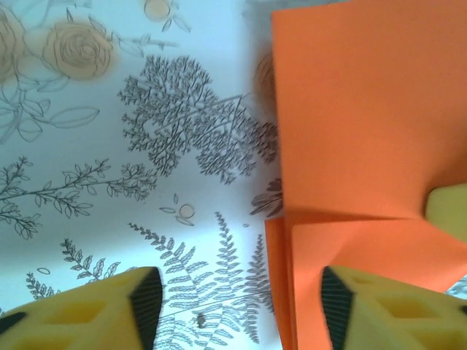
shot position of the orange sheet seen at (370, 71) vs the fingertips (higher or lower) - higher
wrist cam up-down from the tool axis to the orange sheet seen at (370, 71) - 6cm up
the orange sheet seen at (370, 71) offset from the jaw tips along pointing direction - 6cm
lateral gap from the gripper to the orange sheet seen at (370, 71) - 6cm to the right
